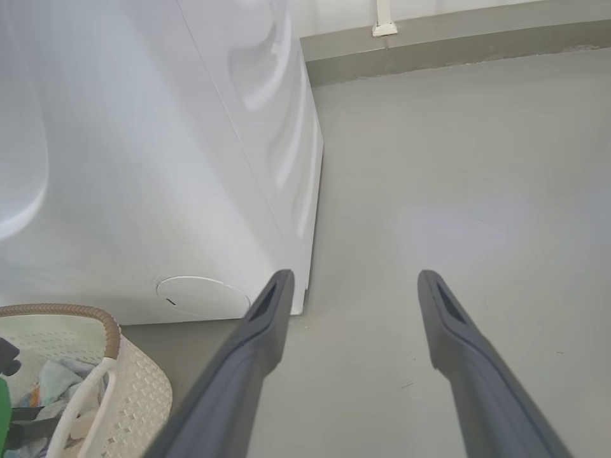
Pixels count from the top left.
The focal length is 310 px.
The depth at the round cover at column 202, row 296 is 38.0 cm.
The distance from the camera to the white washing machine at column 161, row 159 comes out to 22.8 cm.
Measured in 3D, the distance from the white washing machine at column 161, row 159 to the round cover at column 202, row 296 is 19.9 cm.
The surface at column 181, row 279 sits 35.5 cm from the camera.
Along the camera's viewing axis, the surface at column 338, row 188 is 58.4 cm out.
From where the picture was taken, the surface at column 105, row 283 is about 37.4 cm away.
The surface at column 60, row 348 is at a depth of 42.1 cm.
